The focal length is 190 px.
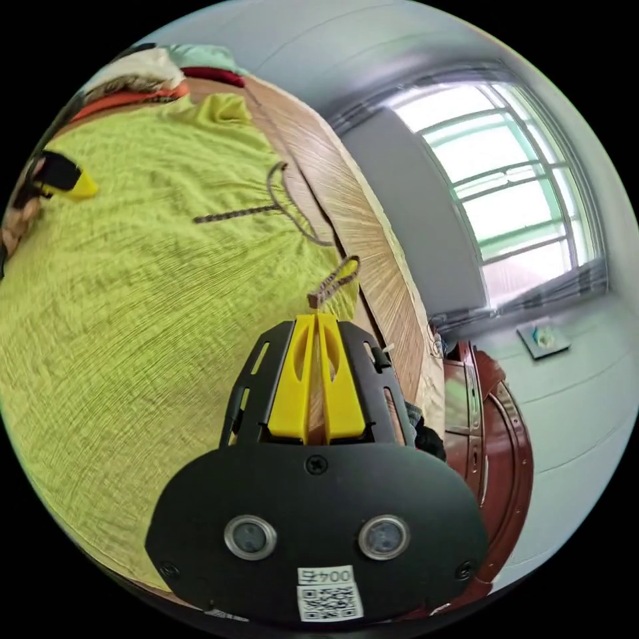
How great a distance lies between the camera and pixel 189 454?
0.449ft

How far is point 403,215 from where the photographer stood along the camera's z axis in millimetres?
1596

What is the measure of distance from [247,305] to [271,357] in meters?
0.18

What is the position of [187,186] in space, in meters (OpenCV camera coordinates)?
(-0.196, -0.199, 0.185)

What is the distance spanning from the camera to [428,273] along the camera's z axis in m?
1.76

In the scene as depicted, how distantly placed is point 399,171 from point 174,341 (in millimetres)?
2204

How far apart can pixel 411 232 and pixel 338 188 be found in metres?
1.40

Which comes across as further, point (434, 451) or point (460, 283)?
point (460, 283)

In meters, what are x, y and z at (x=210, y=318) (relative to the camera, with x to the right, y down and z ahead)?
(-0.131, -0.005, 0.197)

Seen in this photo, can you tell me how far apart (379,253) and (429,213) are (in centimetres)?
134.7

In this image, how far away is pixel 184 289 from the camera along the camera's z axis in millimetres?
177

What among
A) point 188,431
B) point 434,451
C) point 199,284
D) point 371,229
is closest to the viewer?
point 188,431

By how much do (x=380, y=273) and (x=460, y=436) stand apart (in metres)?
1.02

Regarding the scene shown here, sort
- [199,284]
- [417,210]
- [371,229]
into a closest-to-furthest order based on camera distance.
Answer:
1. [199,284]
2. [371,229]
3. [417,210]

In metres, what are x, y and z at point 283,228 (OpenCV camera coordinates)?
(-0.069, -0.174, 0.313)

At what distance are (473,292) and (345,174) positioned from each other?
6.008ft

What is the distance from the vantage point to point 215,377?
0.616ft

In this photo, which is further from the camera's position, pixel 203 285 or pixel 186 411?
pixel 203 285

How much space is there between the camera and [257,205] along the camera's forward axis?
285 mm

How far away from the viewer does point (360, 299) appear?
0.51 metres

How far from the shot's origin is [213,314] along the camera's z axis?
200mm

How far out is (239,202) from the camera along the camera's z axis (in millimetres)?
255

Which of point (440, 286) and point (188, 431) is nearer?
point (188, 431)
